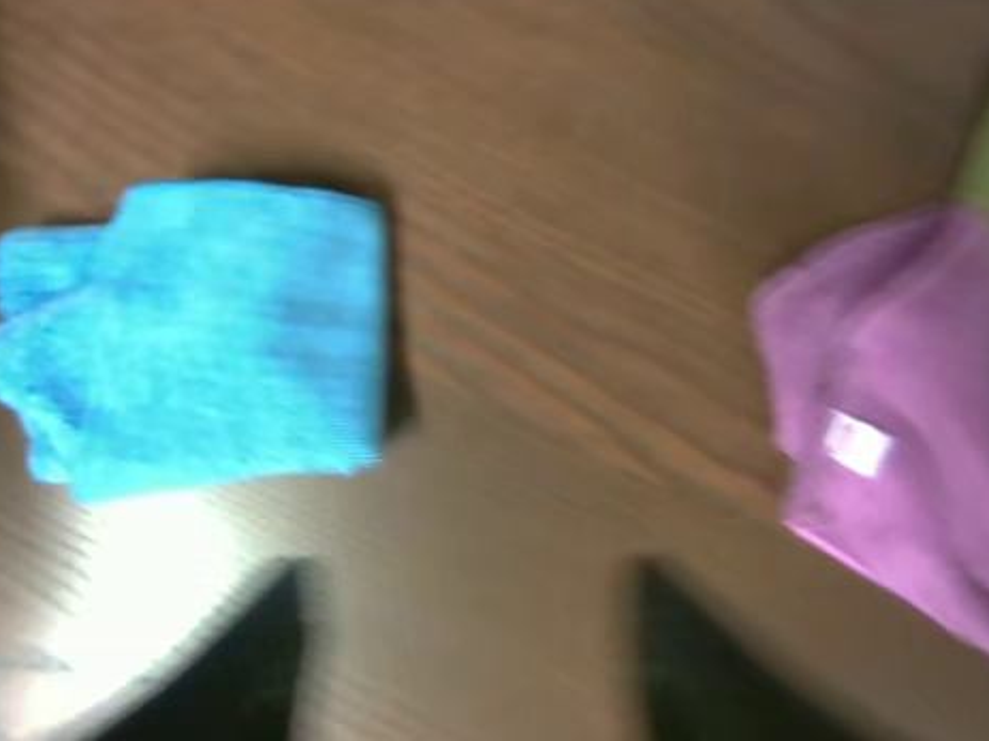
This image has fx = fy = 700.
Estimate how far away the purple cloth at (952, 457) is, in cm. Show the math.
True size ≈ 19.9 cm
Edge pixels: (952, 210), (952, 631)
Size in the image = 631 − 210 = 421 px
Distance from the camera = focal length × true size / size in the image = 700 × 19.9 / 421 = 33.1 cm
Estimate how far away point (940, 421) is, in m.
0.301
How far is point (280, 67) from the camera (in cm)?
32.6
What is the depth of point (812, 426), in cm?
31.9
